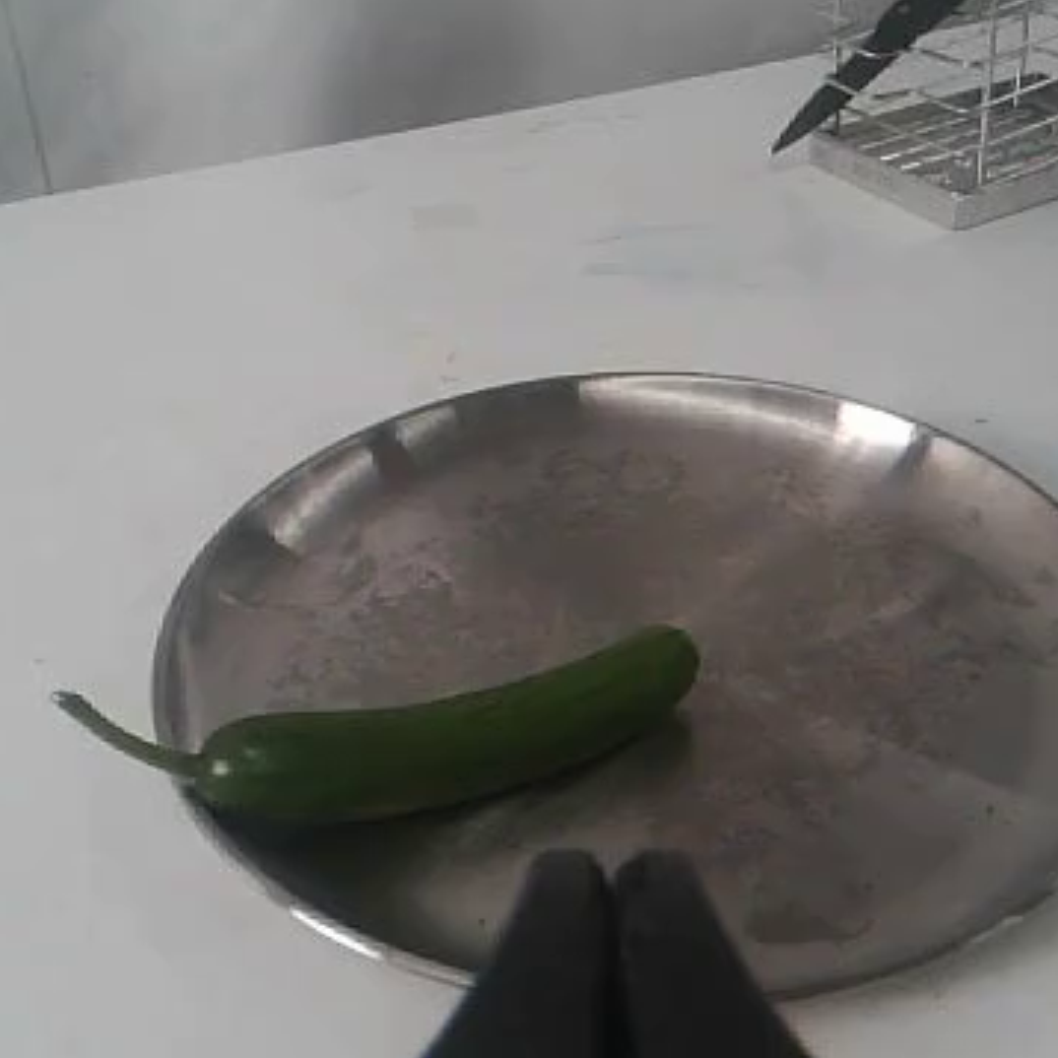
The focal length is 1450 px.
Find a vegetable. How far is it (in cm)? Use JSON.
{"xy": [453, 746], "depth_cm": 33.9}
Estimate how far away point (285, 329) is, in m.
0.570
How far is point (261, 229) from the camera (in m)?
0.659
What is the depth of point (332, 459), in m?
0.457
